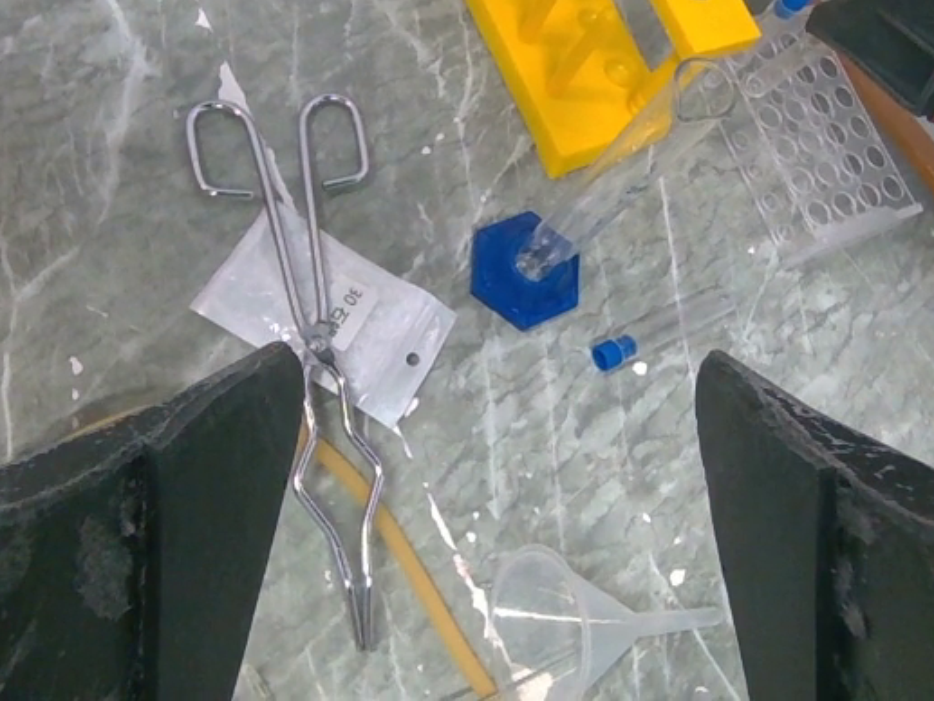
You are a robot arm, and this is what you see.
If I poke the right side of the tiny blue cap seen at (613, 349), as seen in the image, does it move closer to the white packet seen at (389, 317)? Return JSON.

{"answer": "yes"}

Which direction, right or left, should a viewer glance to move from the white packet seen at (389, 317) over to the tiny blue cap seen at (613, 349) in this picture? Return JSON.

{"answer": "right"}

